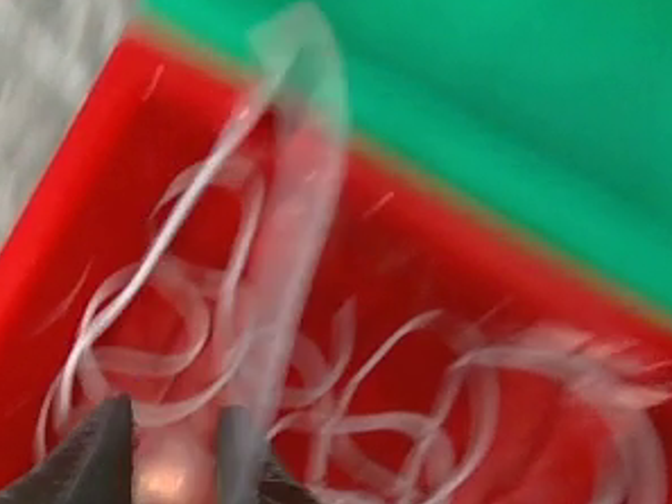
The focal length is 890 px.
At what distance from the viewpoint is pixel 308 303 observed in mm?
234

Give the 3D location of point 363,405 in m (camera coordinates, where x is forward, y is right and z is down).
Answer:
(0.233, 0.007, 0.040)

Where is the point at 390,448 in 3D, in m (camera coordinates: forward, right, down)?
(0.233, 0.014, 0.052)

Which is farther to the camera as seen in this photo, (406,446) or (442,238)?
(406,446)

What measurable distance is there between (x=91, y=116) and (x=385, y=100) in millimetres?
55

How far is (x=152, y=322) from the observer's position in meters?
0.23

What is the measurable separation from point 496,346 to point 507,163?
79mm

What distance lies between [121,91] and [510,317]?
3.56 inches

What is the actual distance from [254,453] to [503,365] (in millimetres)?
133

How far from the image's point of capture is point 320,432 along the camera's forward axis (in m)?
0.23

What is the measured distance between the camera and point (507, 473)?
23.5cm

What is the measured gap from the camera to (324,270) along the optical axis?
0.23 m

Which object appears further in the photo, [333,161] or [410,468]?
[410,468]

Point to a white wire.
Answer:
(295, 220)

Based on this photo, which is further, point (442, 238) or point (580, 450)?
point (580, 450)

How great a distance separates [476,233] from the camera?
0.549ft

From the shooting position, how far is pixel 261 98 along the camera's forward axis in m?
0.17

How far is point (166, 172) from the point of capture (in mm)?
190
